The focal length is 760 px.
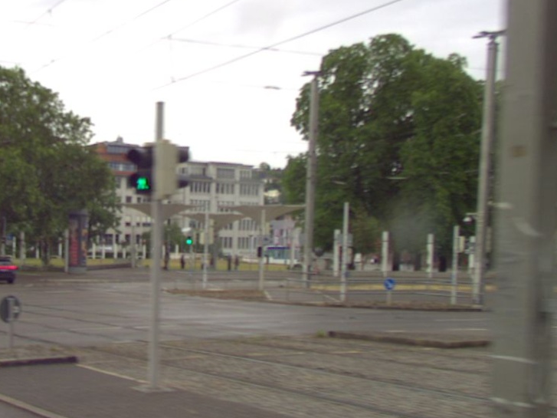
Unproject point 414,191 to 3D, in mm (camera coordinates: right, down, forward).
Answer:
(11990, -1441, 76191)

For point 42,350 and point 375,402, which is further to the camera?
point 42,350

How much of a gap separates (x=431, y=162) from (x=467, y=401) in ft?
224

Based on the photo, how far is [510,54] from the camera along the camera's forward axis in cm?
557

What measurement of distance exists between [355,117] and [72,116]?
33.4 m

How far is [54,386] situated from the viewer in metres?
8.52

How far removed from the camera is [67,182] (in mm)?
51491

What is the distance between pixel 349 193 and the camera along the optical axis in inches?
3075

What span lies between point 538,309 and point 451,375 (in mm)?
5390

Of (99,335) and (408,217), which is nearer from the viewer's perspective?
(99,335)

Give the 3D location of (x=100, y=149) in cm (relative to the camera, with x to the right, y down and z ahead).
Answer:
(-1238, -416, 5313)

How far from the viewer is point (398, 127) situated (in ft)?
272

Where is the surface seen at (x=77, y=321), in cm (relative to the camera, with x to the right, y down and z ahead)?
(-519, 286, 1944)

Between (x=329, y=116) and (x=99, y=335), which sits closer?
(x=99, y=335)

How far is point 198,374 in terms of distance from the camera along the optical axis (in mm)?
10184

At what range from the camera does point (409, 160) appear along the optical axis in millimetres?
76160

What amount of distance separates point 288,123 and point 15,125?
3572 centimetres

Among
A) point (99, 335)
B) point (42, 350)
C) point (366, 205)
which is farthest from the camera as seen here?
point (366, 205)

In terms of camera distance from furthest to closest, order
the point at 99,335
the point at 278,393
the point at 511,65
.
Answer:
the point at 99,335, the point at 278,393, the point at 511,65

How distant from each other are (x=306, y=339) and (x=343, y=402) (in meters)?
7.49

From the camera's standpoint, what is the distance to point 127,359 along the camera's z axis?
37.7 ft

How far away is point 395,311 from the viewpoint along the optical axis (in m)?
28.8

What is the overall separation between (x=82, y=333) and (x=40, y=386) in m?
7.92
